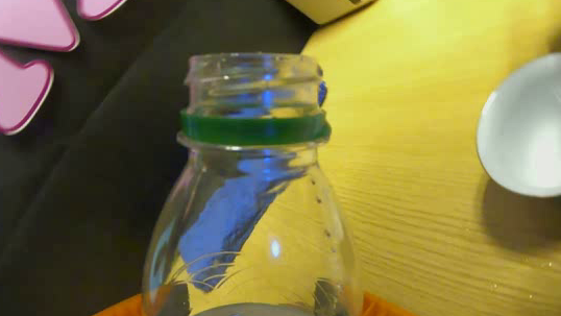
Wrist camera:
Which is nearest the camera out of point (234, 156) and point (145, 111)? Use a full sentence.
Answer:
Measured from the camera, the closer of point (234, 156) and point (145, 111) is point (234, 156).
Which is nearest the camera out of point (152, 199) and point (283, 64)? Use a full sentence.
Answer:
Measured from the camera, the closer of point (152, 199) and point (283, 64) is point (283, 64).
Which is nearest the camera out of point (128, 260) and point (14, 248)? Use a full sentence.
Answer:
Measured from the camera, the closer of point (128, 260) and point (14, 248) is point (14, 248).
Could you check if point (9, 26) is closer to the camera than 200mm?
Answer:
no
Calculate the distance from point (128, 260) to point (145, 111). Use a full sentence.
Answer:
Measured in 3D, the distance from point (128, 260) to point (145, 111) is 268mm.
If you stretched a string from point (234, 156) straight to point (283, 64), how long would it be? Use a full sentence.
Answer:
Taking depth into account, point (234, 156) and point (283, 64) are 28mm apart.
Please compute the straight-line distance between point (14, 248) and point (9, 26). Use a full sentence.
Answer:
The real-world distance between point (14, 248) and point (9, 26) is approximately 369mm.
